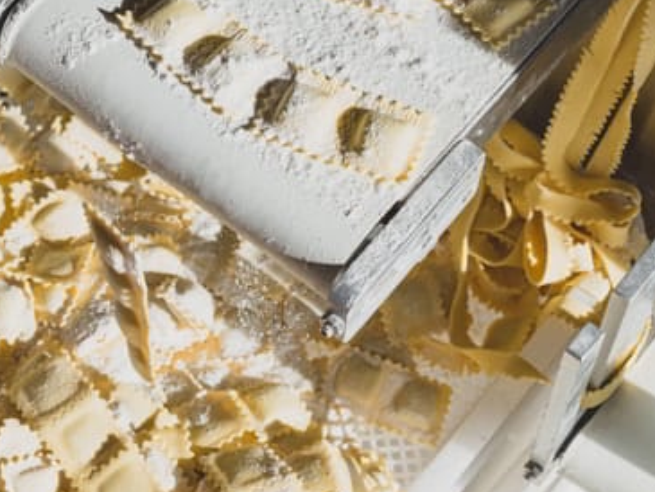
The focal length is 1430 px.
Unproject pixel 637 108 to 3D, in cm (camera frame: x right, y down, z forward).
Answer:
(26, -12, 124)

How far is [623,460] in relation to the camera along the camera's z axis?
1.21 metres

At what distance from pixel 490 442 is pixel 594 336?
1.07 ft

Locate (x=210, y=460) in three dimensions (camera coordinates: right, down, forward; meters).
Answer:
(-0.11, 0.20, 1.33)

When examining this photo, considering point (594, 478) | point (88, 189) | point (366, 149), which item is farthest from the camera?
point (88, 189)

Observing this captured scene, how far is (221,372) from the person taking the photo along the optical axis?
1402mm

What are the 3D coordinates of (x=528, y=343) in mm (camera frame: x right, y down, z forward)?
(189, 92, 1367)

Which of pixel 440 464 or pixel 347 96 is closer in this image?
pixel 347 96

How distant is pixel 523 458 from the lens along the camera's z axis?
1298mm

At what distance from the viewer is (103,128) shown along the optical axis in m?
0.97

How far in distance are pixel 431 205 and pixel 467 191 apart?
0.04 meters

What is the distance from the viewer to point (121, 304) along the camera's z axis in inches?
51.4

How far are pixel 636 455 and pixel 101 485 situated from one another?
477 millimetres

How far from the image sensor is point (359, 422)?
1.38m

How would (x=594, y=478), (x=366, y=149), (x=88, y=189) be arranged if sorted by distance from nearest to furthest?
(x=366, y=149)
(x=594, y=478)
(x=88, y=189)

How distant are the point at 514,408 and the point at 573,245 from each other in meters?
0.16

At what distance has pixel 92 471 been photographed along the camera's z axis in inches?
51.9

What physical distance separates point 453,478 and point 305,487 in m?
0.13

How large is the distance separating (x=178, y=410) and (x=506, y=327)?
32cm

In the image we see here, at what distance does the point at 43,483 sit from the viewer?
1330 mm

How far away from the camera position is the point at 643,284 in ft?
3.27

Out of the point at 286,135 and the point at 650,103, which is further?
the point at 650,103

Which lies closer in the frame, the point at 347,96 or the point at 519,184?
the point at 347,96
